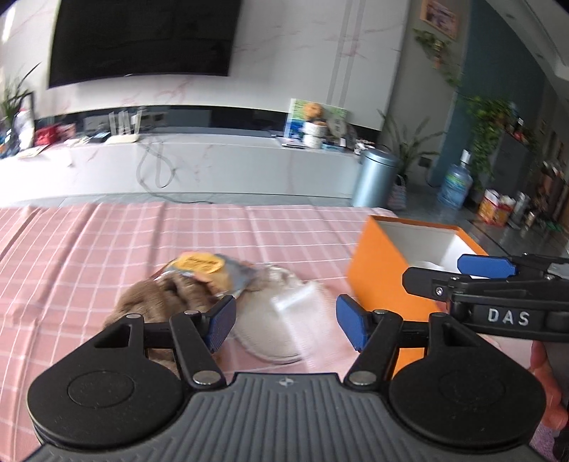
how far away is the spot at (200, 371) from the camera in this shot 0.062 meters
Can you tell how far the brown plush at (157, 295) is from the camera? 0.249 meters
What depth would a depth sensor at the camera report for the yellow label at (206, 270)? 0.325 meters
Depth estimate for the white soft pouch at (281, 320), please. 0.331 meters
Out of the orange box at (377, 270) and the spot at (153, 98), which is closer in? the orange box at (377, 270)
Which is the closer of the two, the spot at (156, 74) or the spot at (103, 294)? the spot at (103, 294)
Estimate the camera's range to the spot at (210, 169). 1.433 meters
